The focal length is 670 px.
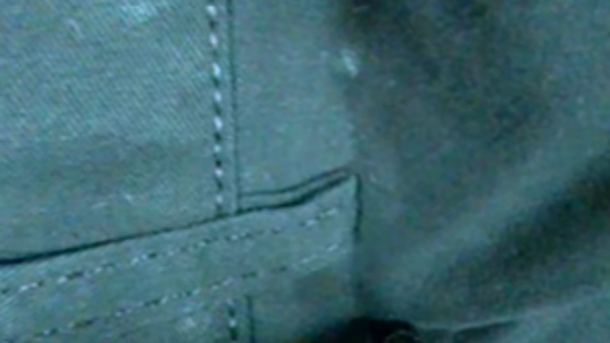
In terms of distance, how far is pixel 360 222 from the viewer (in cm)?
9.3

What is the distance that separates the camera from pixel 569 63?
0.091 m

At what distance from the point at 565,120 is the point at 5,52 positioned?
7.2 centimetres

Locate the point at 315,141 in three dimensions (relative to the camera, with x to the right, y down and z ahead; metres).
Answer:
(0.002, -0.004, 0.087)

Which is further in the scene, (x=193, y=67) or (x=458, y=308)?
(x=458, y=308)

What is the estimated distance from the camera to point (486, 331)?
104 millimetres

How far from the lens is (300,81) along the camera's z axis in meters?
0.083

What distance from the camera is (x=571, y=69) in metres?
0.091

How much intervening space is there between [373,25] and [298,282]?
1.41 inches

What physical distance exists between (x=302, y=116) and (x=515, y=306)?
45 millimetres

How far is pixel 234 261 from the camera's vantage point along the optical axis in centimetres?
8.9

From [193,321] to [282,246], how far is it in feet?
0.049

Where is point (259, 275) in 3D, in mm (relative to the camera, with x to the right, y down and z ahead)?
(-6, 13, 91)

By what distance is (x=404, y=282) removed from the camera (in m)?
0.098

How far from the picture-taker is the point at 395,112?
9.0cm

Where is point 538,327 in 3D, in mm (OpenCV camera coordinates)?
(38, 25, 106)

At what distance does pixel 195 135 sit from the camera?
82 millimetres

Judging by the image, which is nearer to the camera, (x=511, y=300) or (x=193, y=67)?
(x=193, y=67)

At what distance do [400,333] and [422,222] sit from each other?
0.052ft
